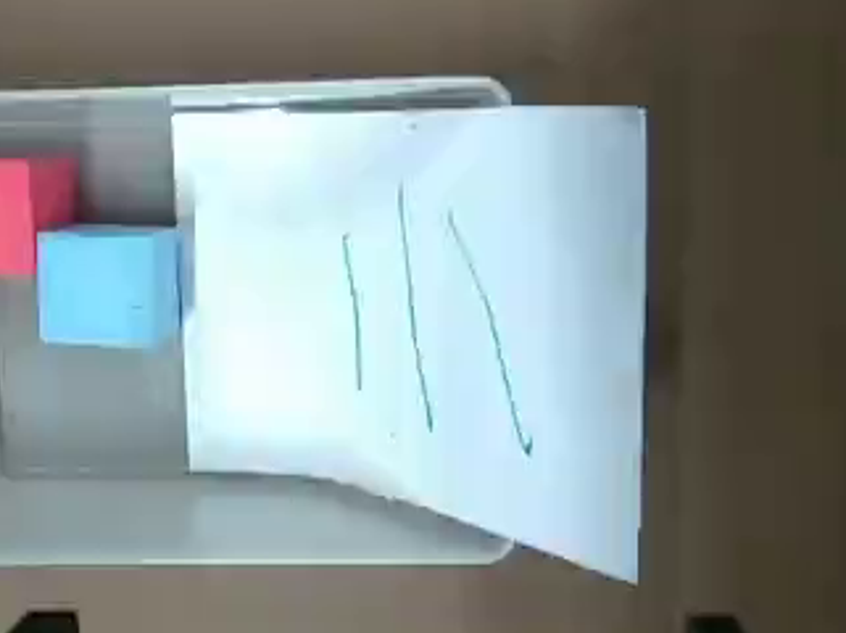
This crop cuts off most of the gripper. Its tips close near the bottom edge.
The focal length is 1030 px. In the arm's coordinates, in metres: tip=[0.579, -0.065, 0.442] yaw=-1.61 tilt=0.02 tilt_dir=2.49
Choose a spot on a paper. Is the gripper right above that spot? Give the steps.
Paper: pixel (417, 286)
Going straight down, the gripper lands at: (447, 292)
Error right in the image ≈ -0.017 m
Error up in the image ≈ -0.001 m
Image right, in the arm's axes = (cos(yaw), sin(yaw)) = (cos(-1.61), sin(-1.61)) = (-0.039, -0.999)
Image up, in the arm's axes = (-sin(yaw), cos(yaw)) = (0.999, -0.039)
Move = error right · image right + error up · image up = -0.017 · (-0.039, -0.999) + (-0.001) · (0.999, -0.039) = (0.000, 0.017) m
Goal = tip + move = (0.579, -0.065) + (0.000, 0.017) = (0.579, -0.048) m
Length of the move = √(0.000² + 0.017²) = 0.017 m
Lined up (within 0.02 m)? 0.017 < 0.02, so yes
